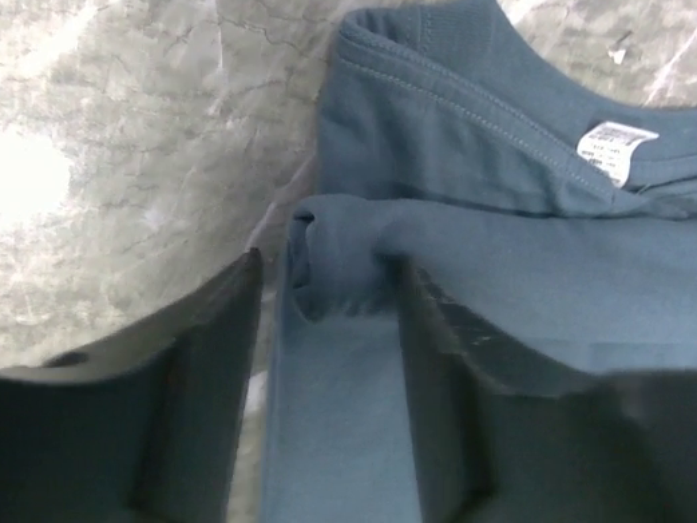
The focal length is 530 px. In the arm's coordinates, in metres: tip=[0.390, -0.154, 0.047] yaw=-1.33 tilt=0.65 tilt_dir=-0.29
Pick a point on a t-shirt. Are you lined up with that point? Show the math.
T-shirt: pixel (606, 229)
Going straight down, the gripper lands at: (321, 257)
Gap right in the picture: about 0.114 m
Gap up in the picture: about -0.007 m (measured parallel to the ground, though from here the point appears above the landing spot)
Picture right, in the arm's axes = (cos(yaw), sin(yaw)) = (cos(-1.33), sin(-1.33)) = (0.238, -0.971)
Picture up, in the arm's axes = (-sin(yaw), cos(yaw)) = (0.971, 0.238)
Move = gap right * picture right + gap up * picture up = 0.114 * (0.238, -0.971) + (-0.007) * (0.971, 0.238) = (0.020, -0.112) m
New position = tip + move = (0.390, -0.154) + (0.020, -0.112) = (0.410, -0.266) m
Distance to move = sqrt(0.020^2 + (-0.112)^2) = 0.114 m
Lined up (within 0.02 m)? 0.114 >= 0.02, so no
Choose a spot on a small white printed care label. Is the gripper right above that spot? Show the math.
Small white printed care label: pixel (609, 147)
Going straight down, the gripper lands at: (321, 257)
Gap right in the picture: about 0.120 m
Gap up in the picture: about 0.021 m
Picture right, in the arm's axes = (cos(yaw), sin(yaw)) = (cos(-1.33), sin(-1.33)) = (0.238, -0.971)
Picture up, in the arm's axes = (-sin(yaw), cos(yaw)) = (0.971, 0.238)
Move = gap right * picture right + gap up * picture up = 0.120 * (0.238, -0.971) + 0.021 * (0.971, 0.238) = (0.049, -0.112) m
New position = tip + move = (0.390, -0.154) + (0.049, -0.112) = (0.439, -0.266) m
Distance to move = sqrt(0.049^2 + (-0.112)^2) = 0.122 m
Lined up (within 0.02 m)? 0.122 >= 0.02, so no
